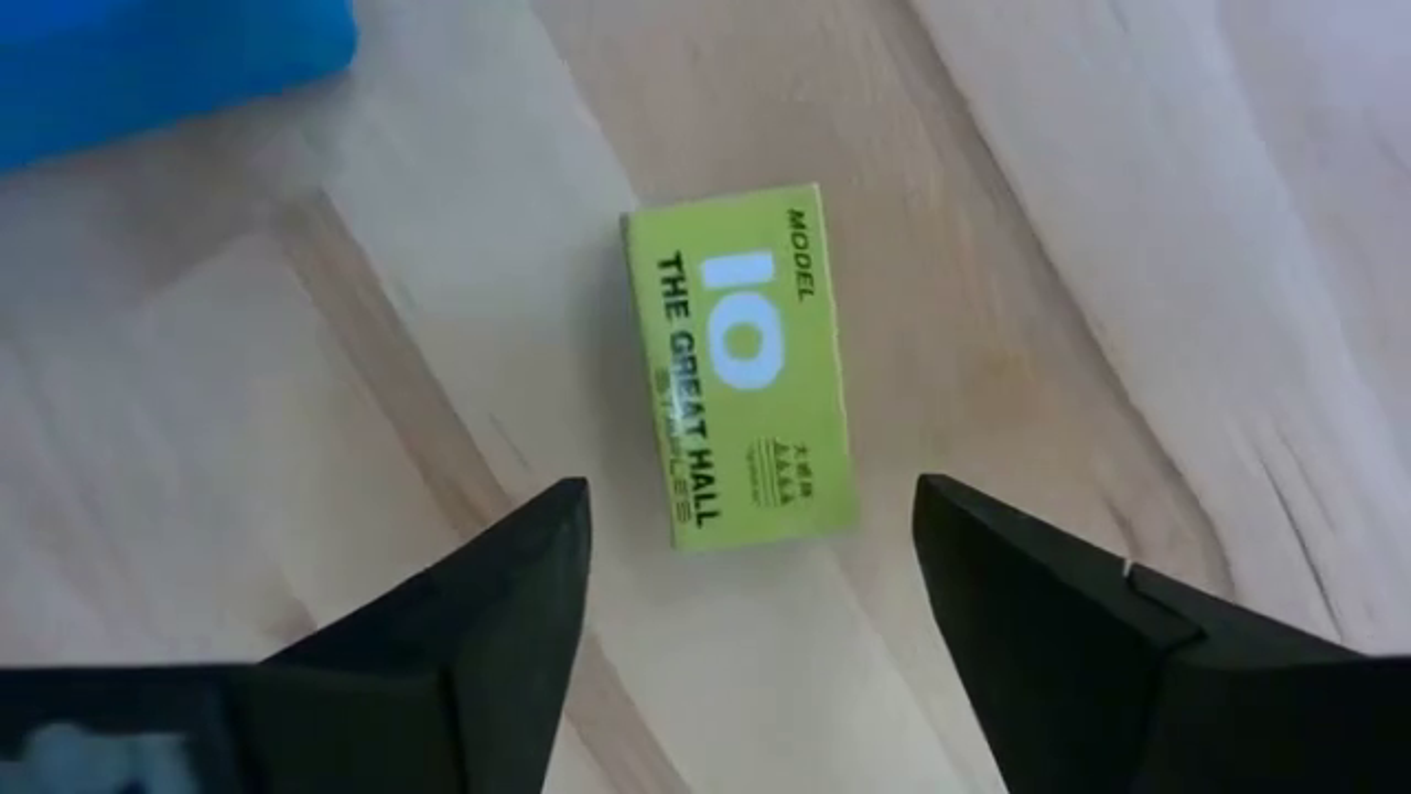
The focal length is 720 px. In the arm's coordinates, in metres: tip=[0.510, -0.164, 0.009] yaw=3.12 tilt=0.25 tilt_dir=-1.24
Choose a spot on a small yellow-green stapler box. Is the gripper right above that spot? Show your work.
Small yellow-green stapler box: at (739, 362)
Where the gripper would land: (773, 512)
Error right in the image ≈ -0.005 m
Error up in the image ≈ 0.023 m
Image right, in the arm's axes = (cos(yaw), sin(yaw)) = (cos(3.12), sin(3.12)) = (-1.000, 0.022)
Image up, in the arm's axes = (-sin(yaw), cos(yaw)) = (-0.022, -1.000)
Move = error right · image right + error up · image up = -0.005 · (-1.000, 0.022) + 0.023 · (-0.022, -1.000) = (0.004, -0.023) m
Target = tip + move = (0.510, -0.164) + (0.004, -0.023) = (0.514, -0.187) m
Distance to move = √(0.004² + (-0.023)²) = 0.023 m
Lined up (within 0.02 m)? 0.023 ≥ 0.02, so no
